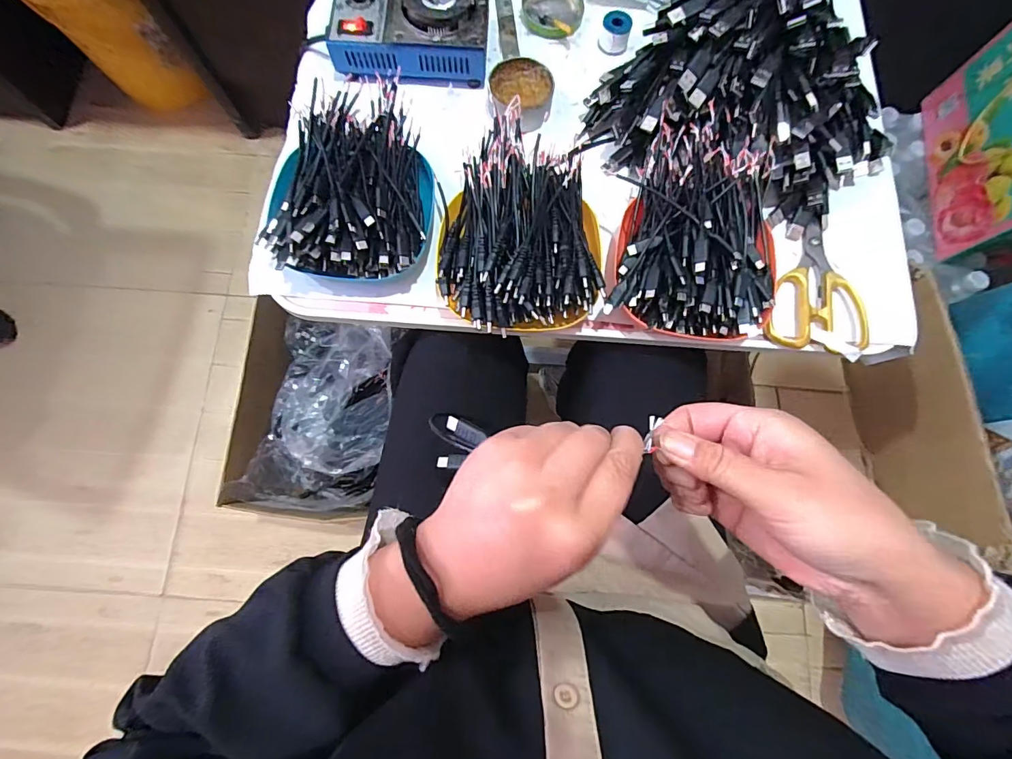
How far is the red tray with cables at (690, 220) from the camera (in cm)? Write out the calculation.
Edges: (690, 127), (690, 336)
Real span ≈ 18.2 cm
Span in the image = 336 - 127 = 209 px
Focal length ≈ 440 px
Depth = focal length · real span / span in the image = 440 · 18.2 / 209 = 38.3 cm
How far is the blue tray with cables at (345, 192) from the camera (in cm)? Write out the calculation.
Edges: (377, 81), (377, 280)
Real span ≈ 17.2 cm
Span in the image = 280 - 81 = 199 px
Depth = focal length · real span / span in the image = 440 · 17.2 / 199 = 38.0 cm
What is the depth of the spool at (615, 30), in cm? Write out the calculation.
Edges: (620, 10), (609, 55)
Real span ≈ 4.9 cm
Span in the image = √((620 - 609)² + (55 - 10)²) = 46 px
Depth = focal length · real span / span in the image = 440 · 4.9 / 46 = 46.9 cm
